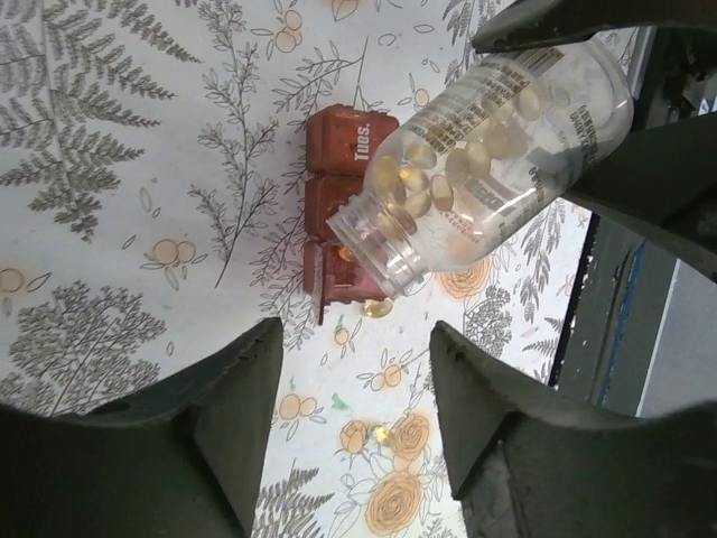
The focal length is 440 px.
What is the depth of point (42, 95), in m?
0.15
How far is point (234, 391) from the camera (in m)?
0.09
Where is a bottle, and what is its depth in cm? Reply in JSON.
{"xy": [454, 182], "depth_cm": 12.1}
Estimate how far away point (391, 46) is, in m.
0.22
